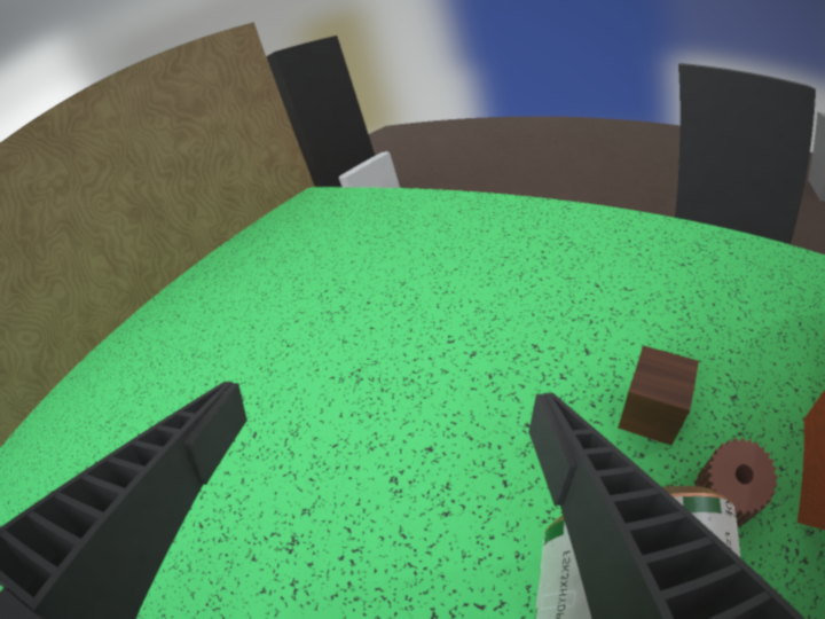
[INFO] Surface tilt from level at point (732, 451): 1 deg
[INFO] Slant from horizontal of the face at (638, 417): 90 deg
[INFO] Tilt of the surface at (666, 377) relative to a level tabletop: 0 deg
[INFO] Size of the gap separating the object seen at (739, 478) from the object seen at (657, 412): 0.019 m
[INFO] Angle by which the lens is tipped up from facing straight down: 53 deg
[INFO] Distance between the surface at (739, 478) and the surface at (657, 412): 0.053 m
